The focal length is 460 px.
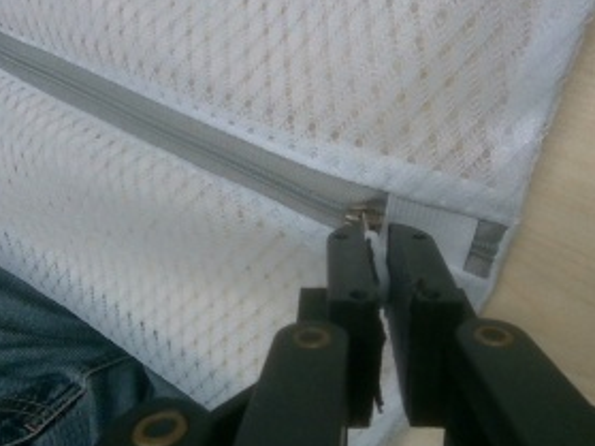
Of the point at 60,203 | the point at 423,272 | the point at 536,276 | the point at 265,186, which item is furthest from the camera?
the point at 60,203

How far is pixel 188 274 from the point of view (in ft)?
0.578

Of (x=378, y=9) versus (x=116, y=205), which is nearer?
(x=378, y=9)

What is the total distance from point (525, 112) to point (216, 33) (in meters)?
0.105

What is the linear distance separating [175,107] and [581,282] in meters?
0.147

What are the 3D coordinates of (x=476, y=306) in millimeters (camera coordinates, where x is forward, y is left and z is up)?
(129, -51, -24)

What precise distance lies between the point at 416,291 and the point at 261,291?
0.092 metres

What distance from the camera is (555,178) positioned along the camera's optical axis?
0.388 feet

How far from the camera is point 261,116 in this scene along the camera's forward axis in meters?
0.160

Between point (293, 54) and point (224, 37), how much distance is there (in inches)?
1.07

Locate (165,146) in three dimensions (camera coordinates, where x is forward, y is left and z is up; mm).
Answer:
(180, 49, 29)

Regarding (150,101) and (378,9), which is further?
(150,101)

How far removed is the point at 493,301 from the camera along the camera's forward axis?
5.00 inches

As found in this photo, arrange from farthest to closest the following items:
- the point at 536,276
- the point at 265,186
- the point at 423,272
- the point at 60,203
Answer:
the point at 60,203, the point at 265,186, the point at 536,276, the point at 423,272

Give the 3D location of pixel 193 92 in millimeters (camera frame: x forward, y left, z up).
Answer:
(172, 37, 47)

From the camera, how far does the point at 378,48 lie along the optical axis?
13.8 cm

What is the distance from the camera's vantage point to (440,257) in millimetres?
91

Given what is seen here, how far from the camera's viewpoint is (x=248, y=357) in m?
0.167

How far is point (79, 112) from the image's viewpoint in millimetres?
199

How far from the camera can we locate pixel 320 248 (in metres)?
0.146

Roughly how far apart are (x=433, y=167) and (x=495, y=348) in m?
0.075

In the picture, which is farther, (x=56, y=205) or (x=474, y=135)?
(x=56, y=205)

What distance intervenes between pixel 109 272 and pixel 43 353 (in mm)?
128
